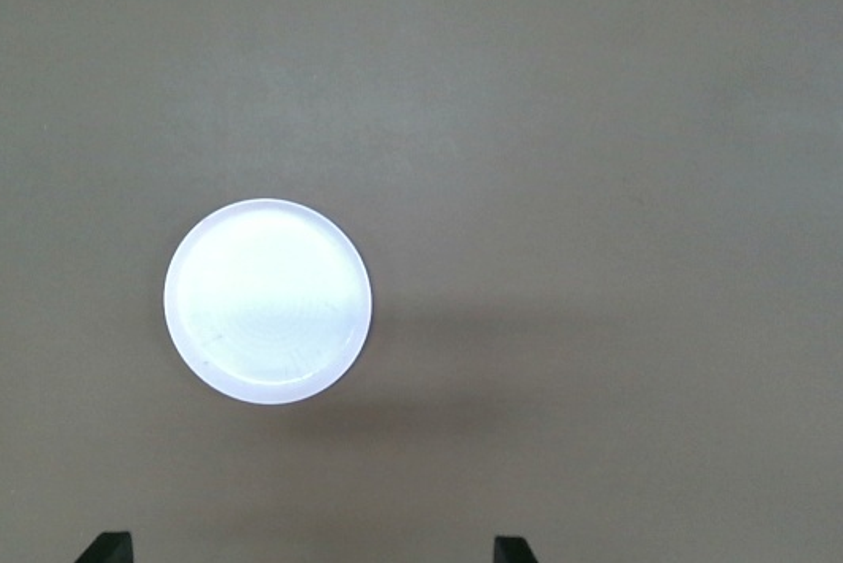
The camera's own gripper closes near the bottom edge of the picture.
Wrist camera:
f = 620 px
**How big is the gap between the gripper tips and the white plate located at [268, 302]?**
around 40 centimeters

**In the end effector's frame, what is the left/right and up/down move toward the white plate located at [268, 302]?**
left by 7 centimeters; up by 4 centimeters

